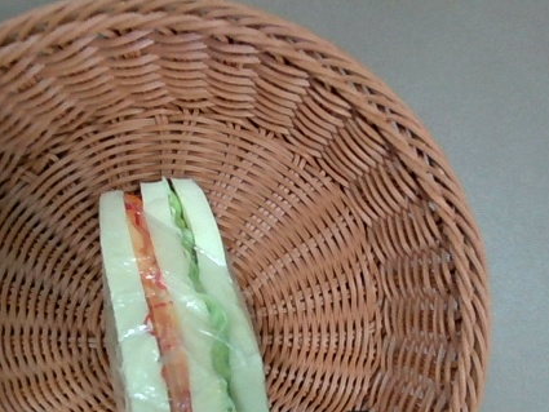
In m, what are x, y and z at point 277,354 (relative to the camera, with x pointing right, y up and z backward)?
(0.001, -0.078, -0.256)

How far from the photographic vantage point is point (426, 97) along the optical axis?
0.27 meters

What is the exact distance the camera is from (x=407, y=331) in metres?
0.25

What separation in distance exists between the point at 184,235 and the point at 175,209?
0.01 meters

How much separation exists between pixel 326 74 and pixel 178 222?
0.286 feet

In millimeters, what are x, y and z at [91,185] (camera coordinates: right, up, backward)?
(-90, 10, -245)

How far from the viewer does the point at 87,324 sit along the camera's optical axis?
24.9 centimetres

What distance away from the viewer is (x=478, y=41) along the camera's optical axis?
269 millimetres

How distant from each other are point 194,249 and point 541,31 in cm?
21.3

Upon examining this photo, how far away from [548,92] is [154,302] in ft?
0.76

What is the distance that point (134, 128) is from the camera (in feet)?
0.80

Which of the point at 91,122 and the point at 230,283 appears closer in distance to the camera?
the point at 230,283

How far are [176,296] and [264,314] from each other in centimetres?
7.7

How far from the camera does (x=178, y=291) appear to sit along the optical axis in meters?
0.19

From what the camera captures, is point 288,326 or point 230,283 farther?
point 288,326

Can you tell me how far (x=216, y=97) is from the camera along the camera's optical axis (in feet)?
0.79

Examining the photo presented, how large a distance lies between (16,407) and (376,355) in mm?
191

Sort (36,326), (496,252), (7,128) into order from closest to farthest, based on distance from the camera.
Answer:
(7,128) < (36,326) < (496,252)

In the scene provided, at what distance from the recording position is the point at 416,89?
0.27 metres

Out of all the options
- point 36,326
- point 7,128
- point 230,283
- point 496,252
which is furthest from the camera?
point 496,252

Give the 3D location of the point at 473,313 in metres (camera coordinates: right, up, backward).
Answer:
(0.088, -0.048, -0.220)

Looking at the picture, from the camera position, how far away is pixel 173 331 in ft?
0.58

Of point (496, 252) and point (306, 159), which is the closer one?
point (306, 159)
